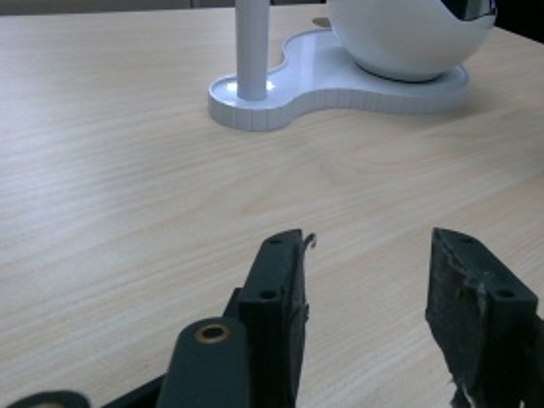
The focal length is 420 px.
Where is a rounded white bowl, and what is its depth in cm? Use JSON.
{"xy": [407, 39], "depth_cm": 29.9}
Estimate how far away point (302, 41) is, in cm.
38.3
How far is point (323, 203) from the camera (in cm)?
22.6
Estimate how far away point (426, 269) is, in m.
0.198
